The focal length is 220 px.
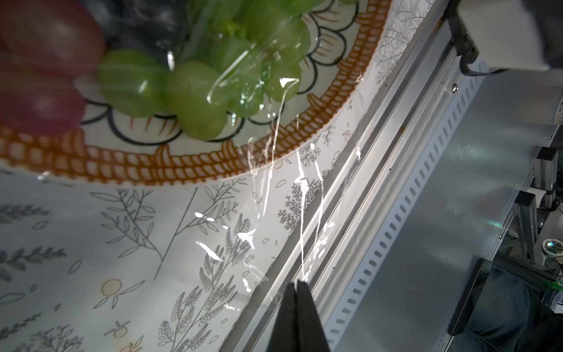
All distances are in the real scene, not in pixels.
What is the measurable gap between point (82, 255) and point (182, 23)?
0.11 m

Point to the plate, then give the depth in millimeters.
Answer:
[115, 164], 74 millimeters

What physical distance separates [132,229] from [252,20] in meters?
0.11

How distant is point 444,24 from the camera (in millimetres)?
194

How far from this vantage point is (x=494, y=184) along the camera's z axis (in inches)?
14.61

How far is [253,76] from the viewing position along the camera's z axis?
3.28 inches

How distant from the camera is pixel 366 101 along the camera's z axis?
0.562 feet

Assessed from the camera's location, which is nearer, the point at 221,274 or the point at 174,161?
the point at 174,161

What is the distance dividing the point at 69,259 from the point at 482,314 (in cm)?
81.0

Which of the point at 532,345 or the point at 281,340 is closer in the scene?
the point at 281,340

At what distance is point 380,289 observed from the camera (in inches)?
10.17

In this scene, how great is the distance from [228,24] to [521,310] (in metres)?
0.90

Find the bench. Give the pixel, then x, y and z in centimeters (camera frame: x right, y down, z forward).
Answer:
[83, 244], at (-9.1, 2.9, 10.7)

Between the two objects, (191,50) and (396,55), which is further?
(396,55)

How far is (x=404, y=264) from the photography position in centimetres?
27.4

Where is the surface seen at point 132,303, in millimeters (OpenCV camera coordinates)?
(-80, 65, 125)

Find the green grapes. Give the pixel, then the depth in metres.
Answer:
(196, 104), 0.075 metres

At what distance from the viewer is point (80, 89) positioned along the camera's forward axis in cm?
6.5

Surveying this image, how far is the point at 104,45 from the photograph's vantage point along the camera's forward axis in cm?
6.3

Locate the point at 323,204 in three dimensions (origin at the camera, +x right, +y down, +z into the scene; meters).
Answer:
(0.035, 0.022, 0.177)

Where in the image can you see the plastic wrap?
[266, 164]
